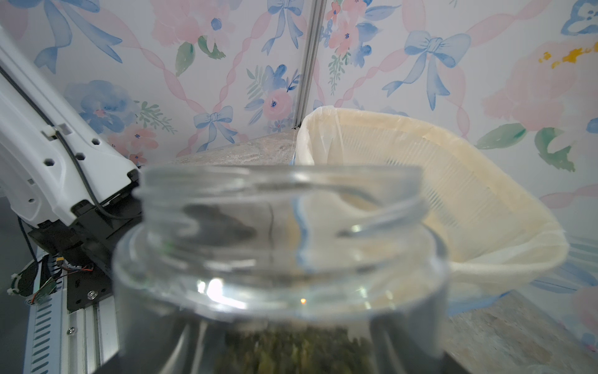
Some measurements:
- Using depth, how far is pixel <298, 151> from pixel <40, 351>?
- 46.5 cm.
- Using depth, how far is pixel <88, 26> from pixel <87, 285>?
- 49.4 cm.
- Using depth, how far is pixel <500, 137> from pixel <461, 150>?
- 28.2 cm.
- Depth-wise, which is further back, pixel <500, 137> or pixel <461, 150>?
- Pixel <500, 137>.
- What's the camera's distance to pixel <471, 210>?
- 28.3 cm.
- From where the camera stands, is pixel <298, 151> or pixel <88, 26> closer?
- Pixel <298, 151>.
